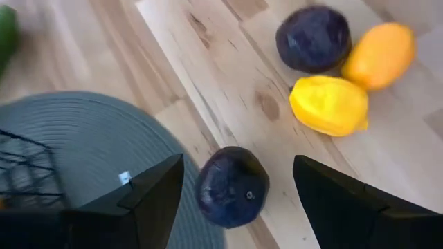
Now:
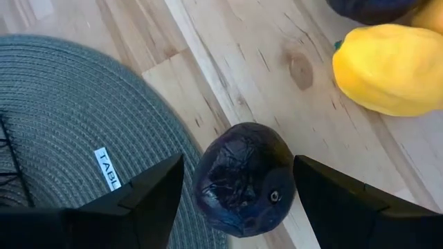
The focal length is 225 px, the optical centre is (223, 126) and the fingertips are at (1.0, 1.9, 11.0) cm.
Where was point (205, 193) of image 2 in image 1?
[202, 194]
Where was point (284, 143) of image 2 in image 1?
[256, 159]
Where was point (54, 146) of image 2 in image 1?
[89, 172]
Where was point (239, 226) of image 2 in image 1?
[225, 217]
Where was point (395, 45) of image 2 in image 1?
[324, 89]
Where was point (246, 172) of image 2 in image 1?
[228, 177]
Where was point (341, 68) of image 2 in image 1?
[296, 105]
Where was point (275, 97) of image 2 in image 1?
[252, 127]
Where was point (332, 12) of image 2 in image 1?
[286, 66]
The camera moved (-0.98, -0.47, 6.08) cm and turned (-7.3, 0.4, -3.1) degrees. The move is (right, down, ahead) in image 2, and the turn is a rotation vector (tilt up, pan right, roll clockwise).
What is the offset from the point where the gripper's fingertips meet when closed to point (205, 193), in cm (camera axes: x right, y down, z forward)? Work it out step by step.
Match in image 1: (202, 194)
Lens distortion: small
With the camera's turn undone = (202, 194) rotated by (7.3, -0.4, 3.1) degrees = (198, 163)
Parallax in y = 163 - 193 = -30 px
Pixels from centre = 163 - 126 = 37 px
Depth = (focal length * move down - pixels from centre * move ahead) / parallax = (225 * (-0.47) - 37 * 6.08) / (-30) = (-105.75 - 224.96) / (-30) = -330.71 / (-30) = 11.0 cm
Right of the camera = (x - centre x) * depth / focal length = (205 - 223) * 11.0 / 225 = -0.9 cm
Down from the camera = (y - centre y) * depth / focal length = (193 - 126) * 11.0 / 225 = 3.3 cm
From the fingertips = (right, down, depth) - fingertips = (-0.9, 3.3, 11.0) - (1.0, 1.9, 11.0) = (-1.9, 1.4, 0.0) cm
Between the fingers? maybe
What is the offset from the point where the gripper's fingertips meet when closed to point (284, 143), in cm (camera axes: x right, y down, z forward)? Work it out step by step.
Match in image 1: (256, 159)
Lens distortion: small
With the camera's turn undone = (256, 159) rotated by (7.3, -0.4, 3.1) degrees = (253, 132)
Parallax in x = 253 - 284 = -31 px
Pixels from centre = 253 - 223 = 30 px
Depth = (focal length * move right - pixels from centre * move ahead) / parallax = (225 * (-0.98) - 30 * 6.08) / (-31) = (-220.5 - 182.4) / (-31) = -402.9 / (-31) = 13.0 cm
Right of the camera = (x - centre x) * depth / focal length = (284 - 223) * 13.0 / 225 = 3.5 cm
Down from the camera = (y - centre y) * depth / focal length = (143 - 126) * 13.0 / 225 = 1.0 cm
From the fingertips = (right, down, depth) - fingertips = (3.5, 1.0, 13.0) - (1.0, 1.9, 11.0) = (2.5, -0.9, 2.0) cm
Between the fingers? no
